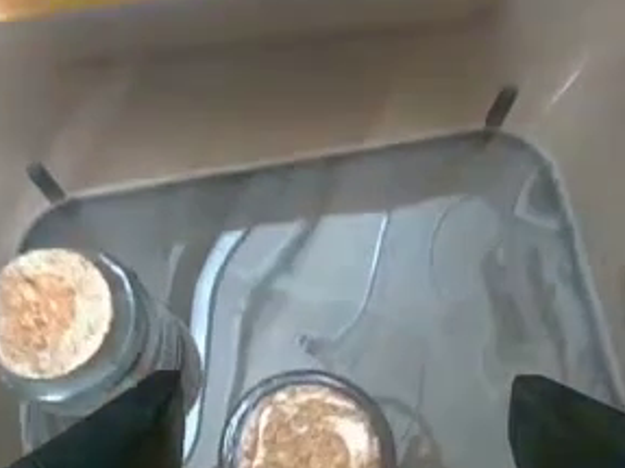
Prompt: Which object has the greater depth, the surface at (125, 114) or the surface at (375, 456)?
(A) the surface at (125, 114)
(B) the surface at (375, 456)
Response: A

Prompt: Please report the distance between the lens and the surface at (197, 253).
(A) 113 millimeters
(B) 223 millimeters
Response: B

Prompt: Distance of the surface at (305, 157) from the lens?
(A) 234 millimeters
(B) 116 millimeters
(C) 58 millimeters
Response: A

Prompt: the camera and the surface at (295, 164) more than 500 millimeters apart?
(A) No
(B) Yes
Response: A

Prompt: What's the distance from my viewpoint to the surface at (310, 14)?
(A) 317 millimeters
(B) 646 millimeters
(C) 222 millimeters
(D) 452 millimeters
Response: C

